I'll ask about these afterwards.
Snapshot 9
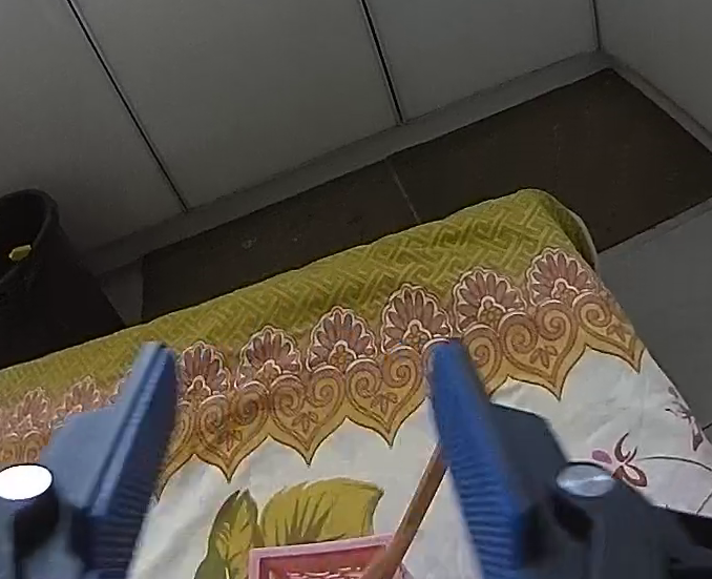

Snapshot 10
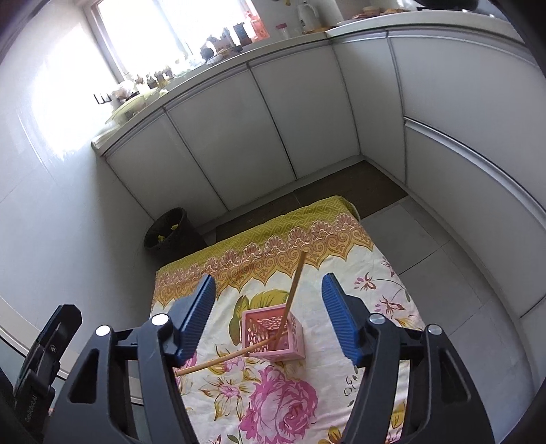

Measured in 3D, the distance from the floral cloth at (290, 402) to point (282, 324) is 16 cm.
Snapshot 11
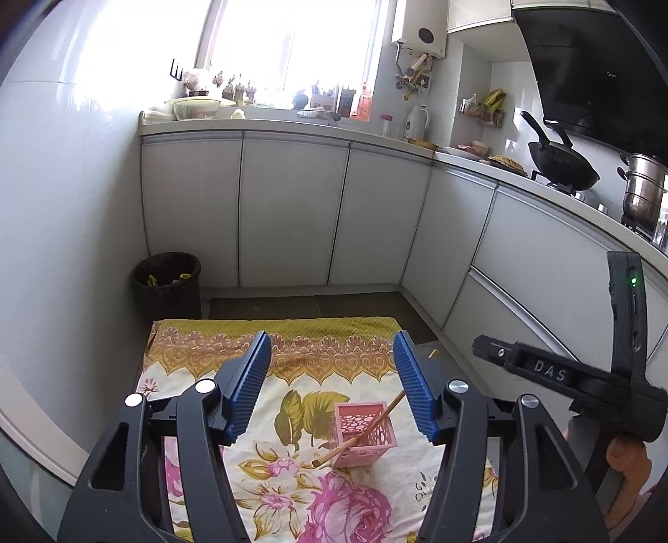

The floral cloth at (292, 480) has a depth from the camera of 29 cm.
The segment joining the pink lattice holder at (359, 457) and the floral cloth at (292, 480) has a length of 11 cm.
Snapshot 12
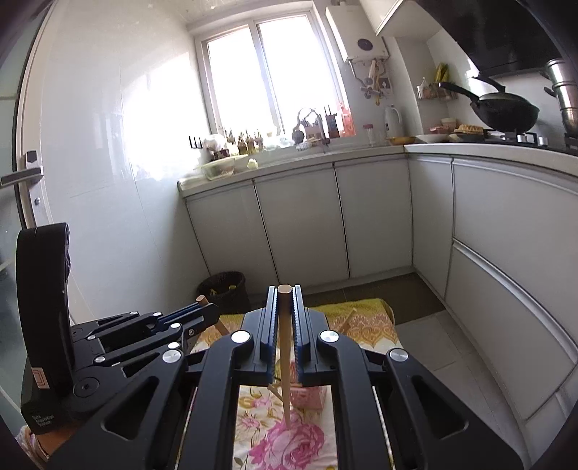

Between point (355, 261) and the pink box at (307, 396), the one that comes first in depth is the pink box at (307, 396).
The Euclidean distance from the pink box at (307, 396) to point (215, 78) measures 209 cm.
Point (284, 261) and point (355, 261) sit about 39 cm from each other.
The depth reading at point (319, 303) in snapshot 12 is 122 cm.
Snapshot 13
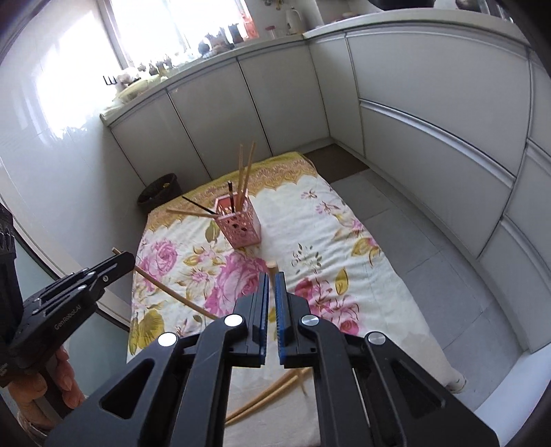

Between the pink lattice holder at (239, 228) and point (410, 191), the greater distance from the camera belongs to point (410, 191).
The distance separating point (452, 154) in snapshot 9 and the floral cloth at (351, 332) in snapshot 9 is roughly 69 cm.
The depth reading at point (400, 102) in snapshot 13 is 54 cm.
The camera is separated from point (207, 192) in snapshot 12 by 110 cm.
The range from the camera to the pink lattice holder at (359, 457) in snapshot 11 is 29 cm.
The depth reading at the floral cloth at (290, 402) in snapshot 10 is 26 cm.
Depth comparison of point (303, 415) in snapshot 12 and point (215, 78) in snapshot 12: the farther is point (215, 78) in snapshot 12.
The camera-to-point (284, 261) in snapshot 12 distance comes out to 121 cm.
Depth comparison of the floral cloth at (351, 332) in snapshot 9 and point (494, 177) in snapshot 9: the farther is point (494, 177) in snapshot 9.
